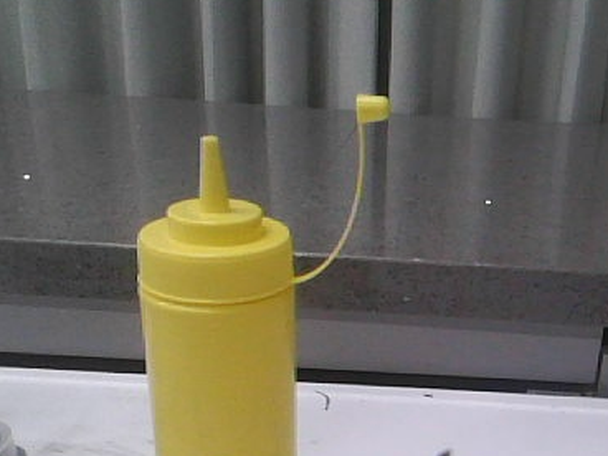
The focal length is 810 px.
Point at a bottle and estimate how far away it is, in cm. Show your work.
Location: (215, 280)
Edges: (148, 367), (294, 360)
Span in pixels = √((294 - 148)² + (367 - 360)²) = 146 px
Real span ≈ 5.9 cm
Depth = focal length × real span / span in pixels = 810 × 5.9 / 146 = 32.7 cm
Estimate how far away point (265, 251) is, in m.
0.318
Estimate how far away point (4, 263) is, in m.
0.533
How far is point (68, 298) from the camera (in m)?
0.548
